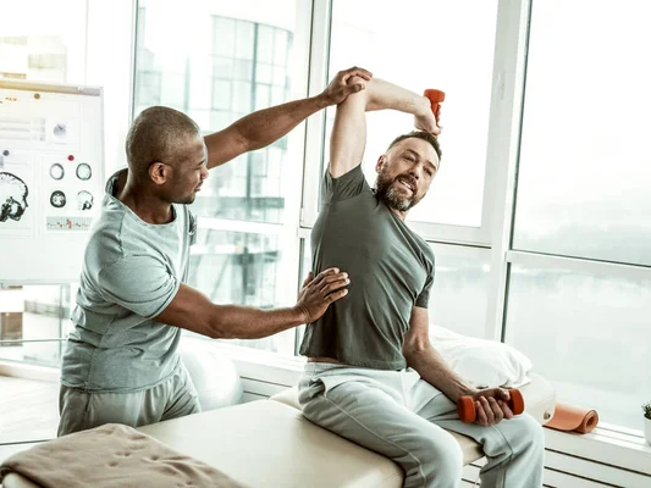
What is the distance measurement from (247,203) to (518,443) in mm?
2084

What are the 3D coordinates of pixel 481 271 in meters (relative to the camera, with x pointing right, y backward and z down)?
(0.68, -3.13, 0.12)

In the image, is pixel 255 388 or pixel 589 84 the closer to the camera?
pixel 589 84

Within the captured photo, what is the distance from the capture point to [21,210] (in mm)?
3161

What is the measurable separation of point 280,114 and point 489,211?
3.98 feet

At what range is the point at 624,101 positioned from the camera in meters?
2.79

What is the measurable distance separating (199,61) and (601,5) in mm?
1987

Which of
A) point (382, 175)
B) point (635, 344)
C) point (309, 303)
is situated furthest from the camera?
point (635, 344)

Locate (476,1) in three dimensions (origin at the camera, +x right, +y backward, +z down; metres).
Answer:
(0.65, -3.07, -1.04)

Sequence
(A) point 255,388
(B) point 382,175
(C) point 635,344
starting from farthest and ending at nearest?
(A) point 255,388, (C) point 635,344, (B) point 382,175

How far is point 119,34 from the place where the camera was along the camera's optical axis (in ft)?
12.8

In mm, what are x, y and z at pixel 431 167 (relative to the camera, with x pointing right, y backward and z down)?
(330, -2229, -237)

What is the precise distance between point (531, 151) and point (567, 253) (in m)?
0.45

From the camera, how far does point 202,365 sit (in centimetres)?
310

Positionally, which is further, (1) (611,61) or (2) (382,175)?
(1) (611,61)

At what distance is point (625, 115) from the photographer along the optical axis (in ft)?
9.14

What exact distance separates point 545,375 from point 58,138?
2.36 metres

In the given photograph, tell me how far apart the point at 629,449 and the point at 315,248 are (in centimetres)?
139

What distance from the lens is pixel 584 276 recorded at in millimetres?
2885

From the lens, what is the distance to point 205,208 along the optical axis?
381cm

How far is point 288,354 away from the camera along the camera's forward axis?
3.60 meters

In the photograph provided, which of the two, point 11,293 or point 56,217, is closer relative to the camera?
point 56,217

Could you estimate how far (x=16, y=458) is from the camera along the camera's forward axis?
1.50 meters
